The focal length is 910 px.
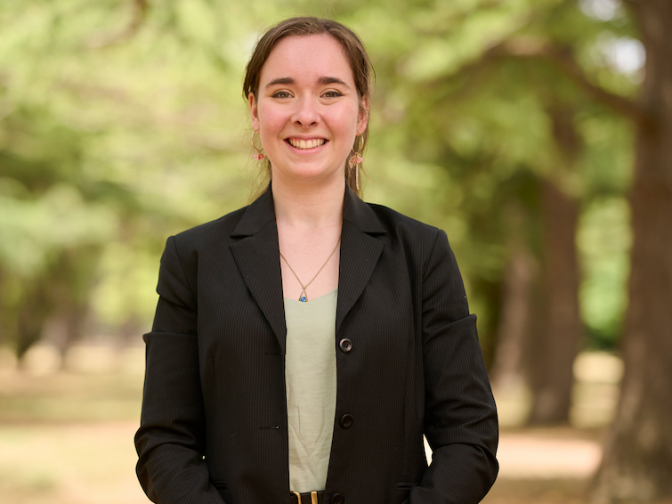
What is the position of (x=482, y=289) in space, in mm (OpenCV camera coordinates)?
(4292, 1105, 26758)

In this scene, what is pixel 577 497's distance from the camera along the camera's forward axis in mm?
9534

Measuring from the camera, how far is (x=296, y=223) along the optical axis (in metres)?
2.40

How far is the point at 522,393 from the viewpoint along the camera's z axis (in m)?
24.5

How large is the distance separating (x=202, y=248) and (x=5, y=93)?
628cm

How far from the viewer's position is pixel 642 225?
362 inches

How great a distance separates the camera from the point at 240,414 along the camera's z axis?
2178mm

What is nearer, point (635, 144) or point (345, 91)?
point (345, 91)

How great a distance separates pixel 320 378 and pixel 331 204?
47 cm

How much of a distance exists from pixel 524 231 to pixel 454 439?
16.7 m

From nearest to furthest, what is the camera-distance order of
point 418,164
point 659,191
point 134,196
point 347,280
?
1. point 347,280
2. point 659,191
3. point 418,164
4. point 134,196

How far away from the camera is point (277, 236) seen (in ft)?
7.71

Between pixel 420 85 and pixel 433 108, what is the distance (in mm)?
385

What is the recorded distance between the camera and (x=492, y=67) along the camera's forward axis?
361 inches

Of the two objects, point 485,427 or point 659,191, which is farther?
point 659,191

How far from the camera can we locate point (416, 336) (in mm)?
2259

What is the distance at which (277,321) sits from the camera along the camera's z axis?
85.6 inches

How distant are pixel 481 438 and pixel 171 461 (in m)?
0.75

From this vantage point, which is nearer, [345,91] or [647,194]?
[345,91]

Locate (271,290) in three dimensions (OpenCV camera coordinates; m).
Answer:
(-0.16, 0.09, 2.22)

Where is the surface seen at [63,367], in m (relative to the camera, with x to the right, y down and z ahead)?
(-11.44, 4.84, 37.83)

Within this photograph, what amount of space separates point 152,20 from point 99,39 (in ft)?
2.15

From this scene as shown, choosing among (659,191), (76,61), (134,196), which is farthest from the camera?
(134,196)
